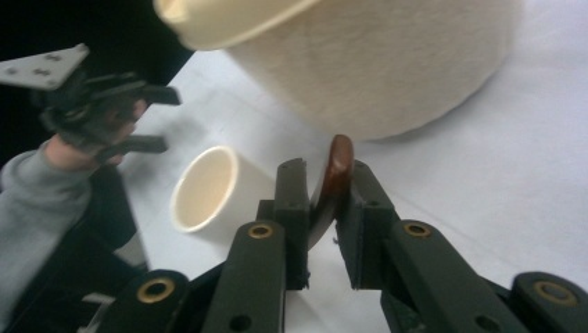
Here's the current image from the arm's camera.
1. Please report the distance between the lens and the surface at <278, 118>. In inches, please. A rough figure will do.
12in
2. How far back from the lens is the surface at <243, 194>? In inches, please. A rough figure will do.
7in
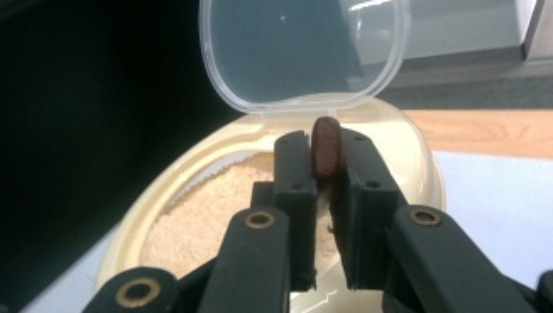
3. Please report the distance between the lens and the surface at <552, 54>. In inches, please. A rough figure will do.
59in
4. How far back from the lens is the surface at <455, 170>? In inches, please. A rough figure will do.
14in
